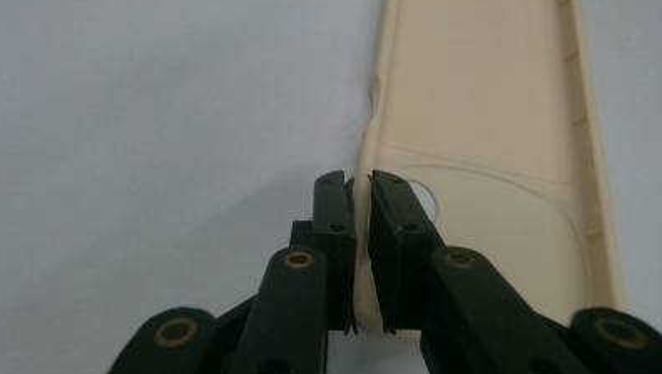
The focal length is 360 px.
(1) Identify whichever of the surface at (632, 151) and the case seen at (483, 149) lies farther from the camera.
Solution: That would be the surface at (632, 151).
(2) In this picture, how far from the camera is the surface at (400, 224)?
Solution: It's roughly 0.074 m from the lens.
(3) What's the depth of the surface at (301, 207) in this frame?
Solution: The camera is 0.113 m from the surface at (301, 207).
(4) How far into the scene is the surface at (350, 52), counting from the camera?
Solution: Looks like 0.138 m.
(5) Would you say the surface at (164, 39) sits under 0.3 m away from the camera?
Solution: Yep.
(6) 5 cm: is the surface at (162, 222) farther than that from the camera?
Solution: Yep.
